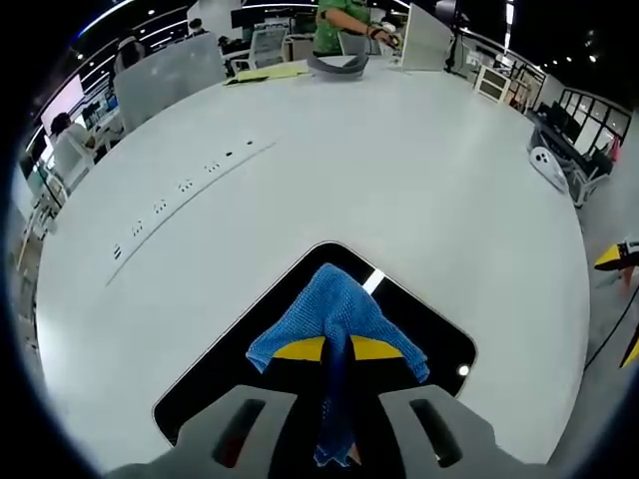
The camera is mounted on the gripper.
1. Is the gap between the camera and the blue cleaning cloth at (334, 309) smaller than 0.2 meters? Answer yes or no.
yes
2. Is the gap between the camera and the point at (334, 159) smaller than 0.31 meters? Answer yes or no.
yes
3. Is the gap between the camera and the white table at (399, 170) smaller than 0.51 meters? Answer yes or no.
yes
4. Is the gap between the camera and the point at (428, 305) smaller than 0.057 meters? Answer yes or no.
no
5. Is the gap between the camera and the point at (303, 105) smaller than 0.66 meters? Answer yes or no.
yes
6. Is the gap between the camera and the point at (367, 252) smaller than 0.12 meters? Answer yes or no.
no
